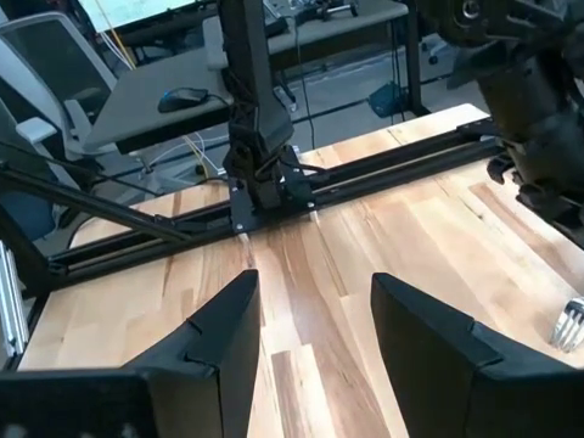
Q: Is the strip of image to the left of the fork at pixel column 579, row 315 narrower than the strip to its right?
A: no
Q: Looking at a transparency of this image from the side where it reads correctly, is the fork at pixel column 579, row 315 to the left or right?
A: right
